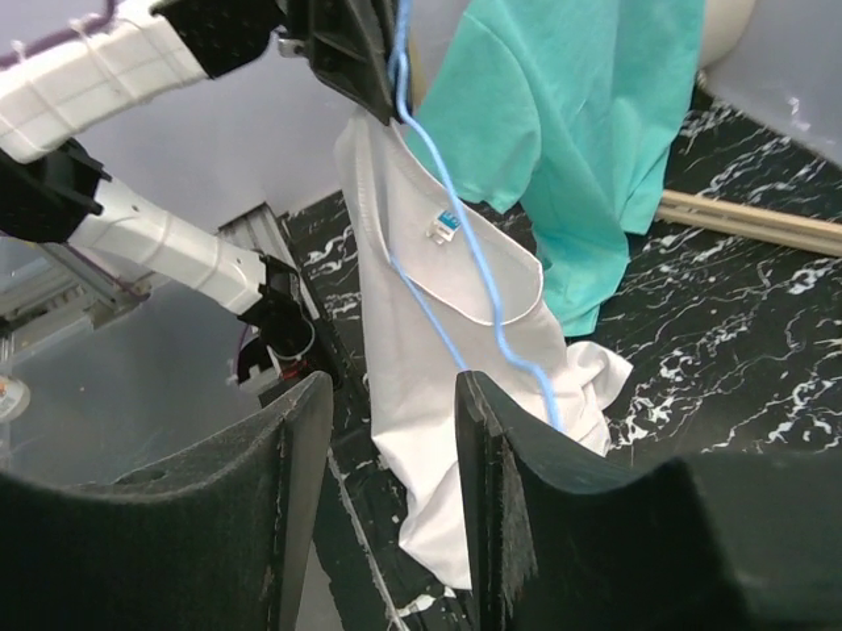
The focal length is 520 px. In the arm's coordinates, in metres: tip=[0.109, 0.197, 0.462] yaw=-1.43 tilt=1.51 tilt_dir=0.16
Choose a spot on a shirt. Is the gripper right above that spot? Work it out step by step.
Shirt: at (434, 381)
Where the gripper would land: (522, 595)
Offset right in the image ≈ -0.049 m
Offset up in the image ≈ 0.162 m
Image right, in the arm's axes = (cos(yaw), sin(yaw)) = (cos(-1.43), sin(-1.43)) = (0.140, -0.990)
Image up, in the arm's axes = (-sin(yaw), cos(yaw)) = (0.990, 0.140)
Move = offset right × image right + offset up × image up = -0.049 × (0.140, -0.990) + 0.162 × (0.990, 0.140) = (0.154, 0.071) m
Goal = tip + move = (0.109, 0.197) + (0.154, 0.071) = (0.263, 0.268) m
Length of the move = √(0.154² + 0.071²) = 0.170 m
Lined up (within 0.02 m)? 0.170 ≥ 0.02, so no
